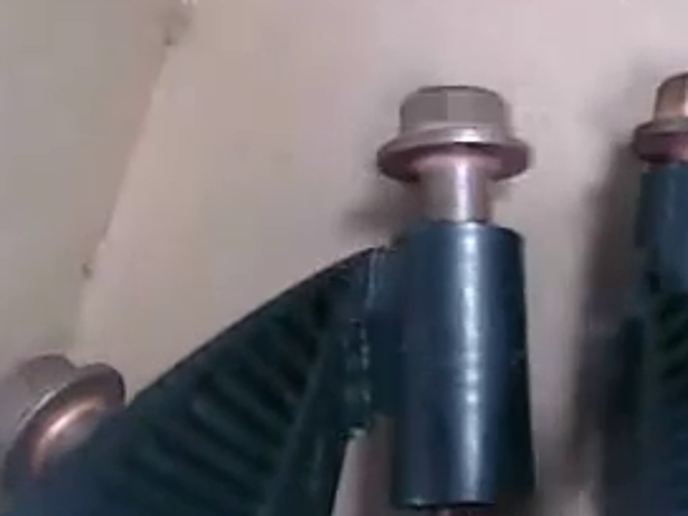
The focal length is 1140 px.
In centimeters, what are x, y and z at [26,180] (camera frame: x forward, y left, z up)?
(17.5, 4.6, 1.2)

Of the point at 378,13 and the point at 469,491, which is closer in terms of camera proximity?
the point at 469,491

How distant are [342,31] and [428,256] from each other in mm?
56

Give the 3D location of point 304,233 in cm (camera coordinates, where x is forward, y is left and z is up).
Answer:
(18.2, 0.6, 0.4)

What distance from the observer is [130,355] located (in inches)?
7.29

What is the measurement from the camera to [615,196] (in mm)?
167

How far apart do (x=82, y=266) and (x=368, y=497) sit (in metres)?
0.060

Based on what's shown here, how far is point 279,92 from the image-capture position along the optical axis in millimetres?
191

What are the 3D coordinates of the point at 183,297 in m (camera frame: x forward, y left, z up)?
(0.186, 0.025, -0.006)

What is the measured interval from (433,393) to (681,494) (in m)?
0.054

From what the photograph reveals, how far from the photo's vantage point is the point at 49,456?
0.538 ft

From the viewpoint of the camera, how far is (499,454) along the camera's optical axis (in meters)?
0.145

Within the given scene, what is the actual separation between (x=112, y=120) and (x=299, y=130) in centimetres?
3.0

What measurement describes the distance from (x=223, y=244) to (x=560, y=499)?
66 millimetres

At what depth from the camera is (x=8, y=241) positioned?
0.572 feet

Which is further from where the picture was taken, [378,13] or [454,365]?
[378,13]

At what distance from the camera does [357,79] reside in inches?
7.34

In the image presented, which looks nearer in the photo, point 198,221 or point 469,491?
point 469,491

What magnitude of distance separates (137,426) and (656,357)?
0.166 feet

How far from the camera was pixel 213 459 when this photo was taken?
0.106 m

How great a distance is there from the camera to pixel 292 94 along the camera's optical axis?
0.622 feet
